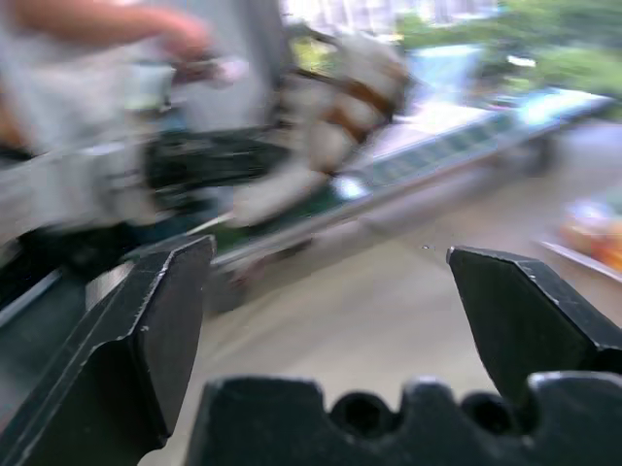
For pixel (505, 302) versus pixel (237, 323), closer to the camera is pixel (505, 302).
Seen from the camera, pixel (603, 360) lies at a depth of 5.9 cm.
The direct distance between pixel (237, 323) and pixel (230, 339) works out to 2.1 cm.
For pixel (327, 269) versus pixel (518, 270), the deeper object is pixel (327, 269).
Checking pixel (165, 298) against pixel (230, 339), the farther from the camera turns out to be pixel (230, 339).
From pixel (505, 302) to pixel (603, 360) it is 2.1 cm.
